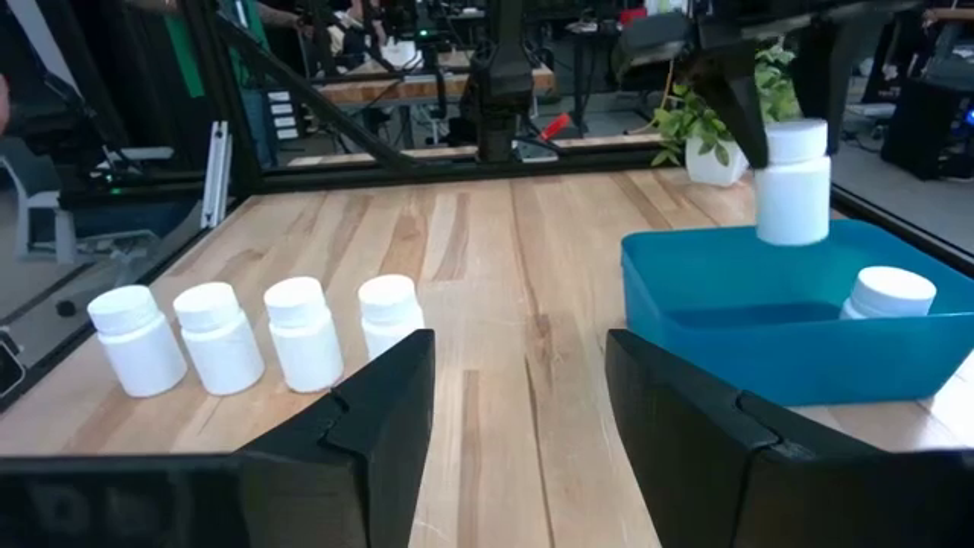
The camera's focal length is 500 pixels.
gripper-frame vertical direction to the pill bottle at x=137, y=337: Down
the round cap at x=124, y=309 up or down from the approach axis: Down
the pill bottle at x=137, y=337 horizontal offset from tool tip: Left by 0.243 m
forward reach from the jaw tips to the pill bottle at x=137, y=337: 0.195 m
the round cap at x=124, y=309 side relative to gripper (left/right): Left
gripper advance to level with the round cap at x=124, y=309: 0.195 m
